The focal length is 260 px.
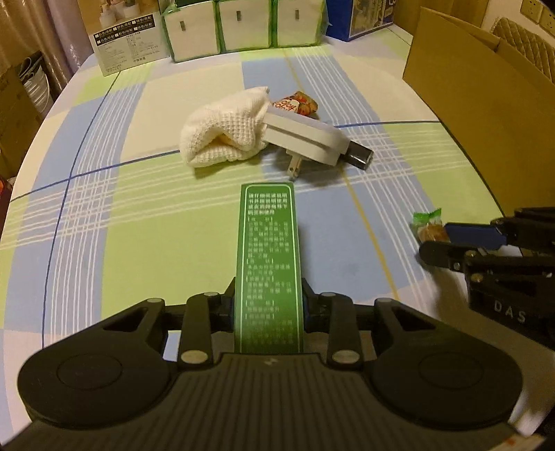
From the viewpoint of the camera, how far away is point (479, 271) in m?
0.108

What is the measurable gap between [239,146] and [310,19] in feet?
0.958

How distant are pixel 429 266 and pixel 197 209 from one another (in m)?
0.194

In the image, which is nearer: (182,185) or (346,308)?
(346,308)

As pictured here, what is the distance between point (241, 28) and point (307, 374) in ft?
1.394

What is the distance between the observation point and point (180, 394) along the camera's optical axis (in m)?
0.045

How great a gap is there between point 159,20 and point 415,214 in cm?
44.1

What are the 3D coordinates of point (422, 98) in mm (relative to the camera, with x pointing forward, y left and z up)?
(290, -214, 171)

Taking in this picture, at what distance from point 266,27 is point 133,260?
0.373 meters

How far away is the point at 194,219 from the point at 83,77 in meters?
0.452

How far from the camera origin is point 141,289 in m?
0.170

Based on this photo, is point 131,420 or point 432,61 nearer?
point 131,420

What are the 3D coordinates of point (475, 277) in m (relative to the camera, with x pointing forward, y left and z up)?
(0.100, -0.105, -0.030)

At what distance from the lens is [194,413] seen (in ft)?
0.133

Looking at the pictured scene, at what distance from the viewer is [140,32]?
0.979 ft

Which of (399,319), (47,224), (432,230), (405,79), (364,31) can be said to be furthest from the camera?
(364,31)

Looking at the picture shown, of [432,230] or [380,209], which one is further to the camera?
[380,209]

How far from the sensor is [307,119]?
186 mm

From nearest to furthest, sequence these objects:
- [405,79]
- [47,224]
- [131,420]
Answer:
[131,420]
[47,224]
[405,79]

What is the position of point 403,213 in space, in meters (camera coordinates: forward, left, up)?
(0.201, -0.114, 0.005)

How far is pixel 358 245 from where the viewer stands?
18.7 cm

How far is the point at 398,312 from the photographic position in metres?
0.084

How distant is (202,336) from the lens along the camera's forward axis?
2.82 inches
